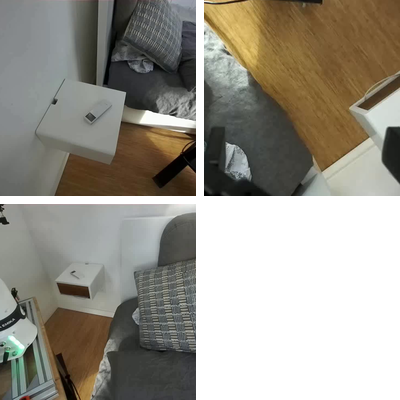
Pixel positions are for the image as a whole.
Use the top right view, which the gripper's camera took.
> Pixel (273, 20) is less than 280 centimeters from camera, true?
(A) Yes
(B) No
A
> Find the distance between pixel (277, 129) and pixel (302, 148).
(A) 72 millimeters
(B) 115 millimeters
B
